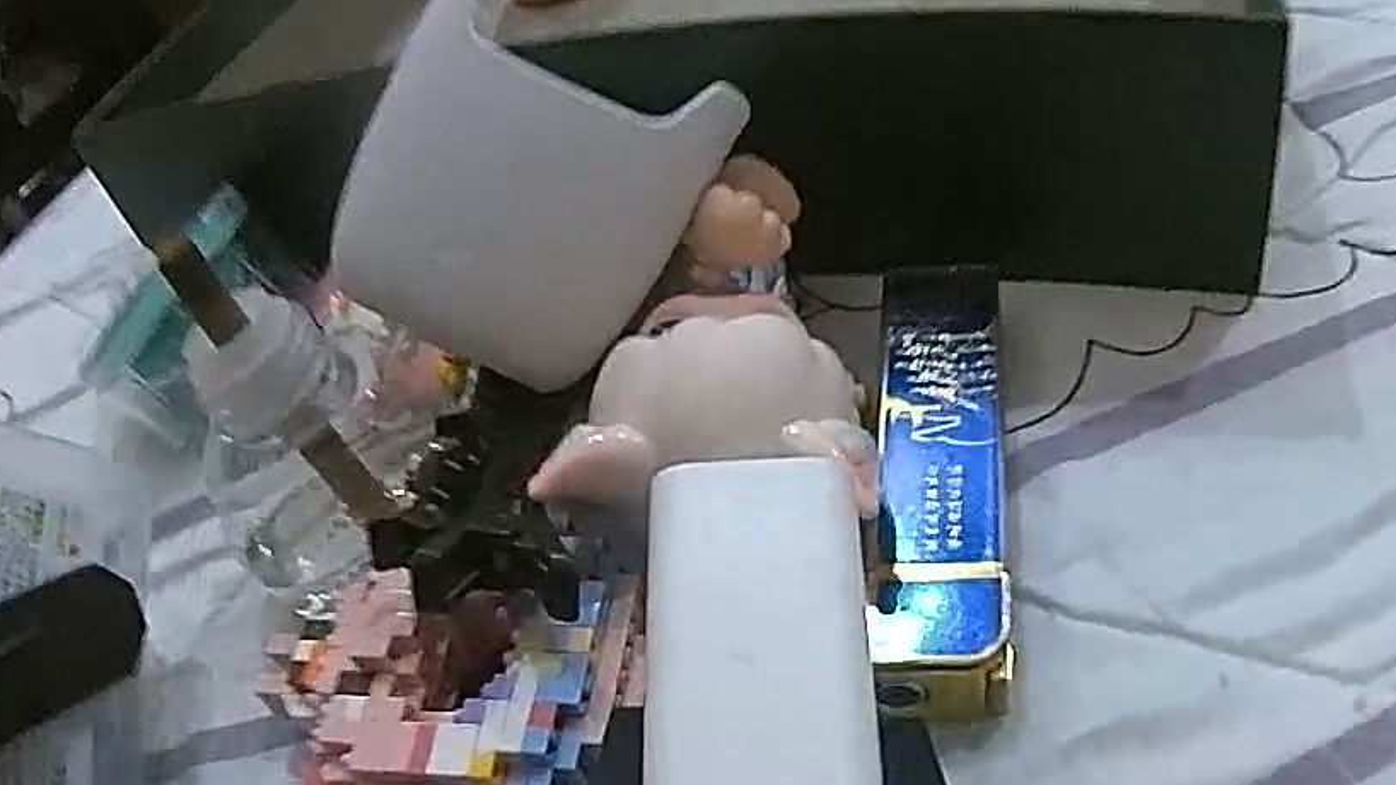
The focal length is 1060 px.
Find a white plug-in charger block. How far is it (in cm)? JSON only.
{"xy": [765, 767], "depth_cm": 9.7}
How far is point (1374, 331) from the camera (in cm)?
16.4
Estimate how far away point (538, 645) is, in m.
0.140
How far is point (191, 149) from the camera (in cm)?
21.8
